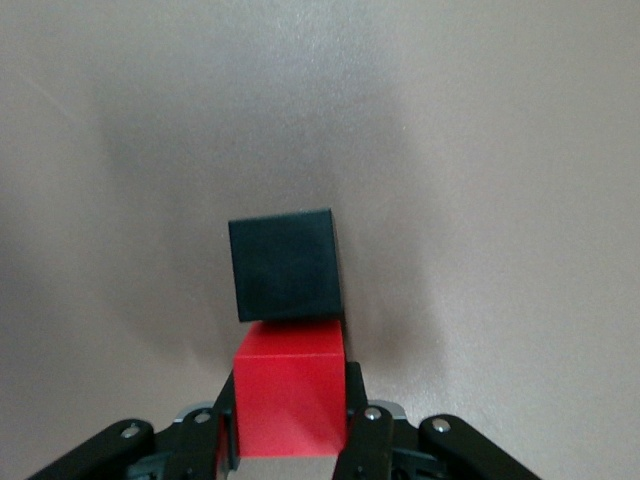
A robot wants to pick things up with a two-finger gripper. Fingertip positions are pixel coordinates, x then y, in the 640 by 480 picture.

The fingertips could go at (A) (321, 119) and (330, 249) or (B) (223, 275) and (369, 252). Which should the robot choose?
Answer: B

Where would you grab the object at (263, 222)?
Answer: [[224, 271], [368, 255]]

